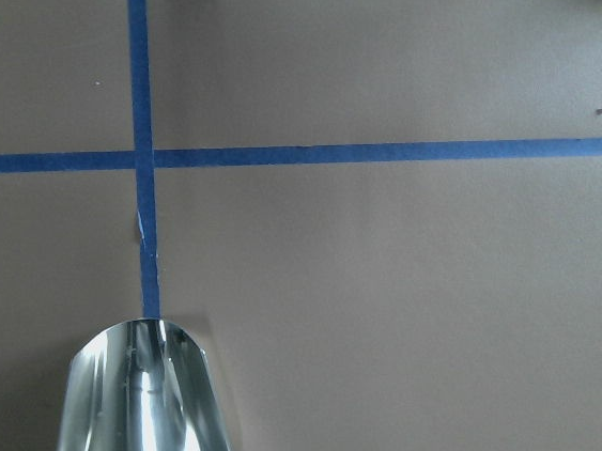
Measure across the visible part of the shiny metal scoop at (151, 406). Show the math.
Real size ~ 8.1 cm
Endpoints: (64, 406), (217, 406)
Apparent size = 217 - 64 = 153 px
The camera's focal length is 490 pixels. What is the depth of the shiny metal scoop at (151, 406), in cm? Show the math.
Distance = focal length * real size / apparent size = 490 * 8.1 / 153 = 25.9 cm
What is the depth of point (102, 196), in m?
0.276
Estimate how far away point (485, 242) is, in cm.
28.9
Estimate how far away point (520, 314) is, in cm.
29.5
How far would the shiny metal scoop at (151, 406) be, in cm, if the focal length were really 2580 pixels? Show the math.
Distance = focal length * real size / apparent size = 2580 * 8.1 / 153 = 136.6 cm
